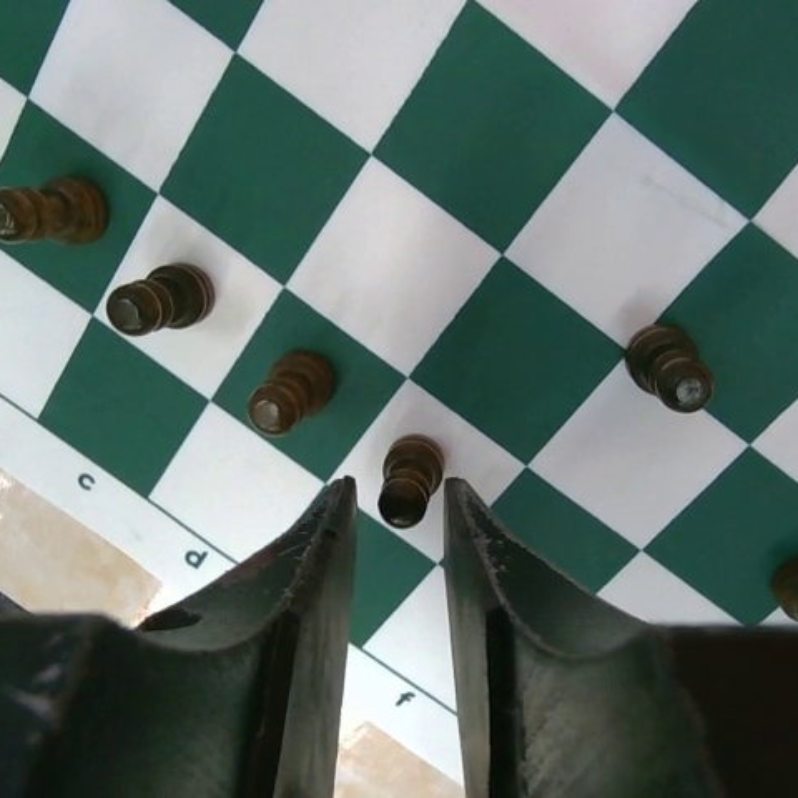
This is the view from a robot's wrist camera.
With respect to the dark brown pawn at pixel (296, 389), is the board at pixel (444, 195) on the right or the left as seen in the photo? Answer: right
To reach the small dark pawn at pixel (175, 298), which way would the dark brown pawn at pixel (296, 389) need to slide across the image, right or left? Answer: left
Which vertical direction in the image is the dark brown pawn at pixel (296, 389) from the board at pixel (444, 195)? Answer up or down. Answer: down
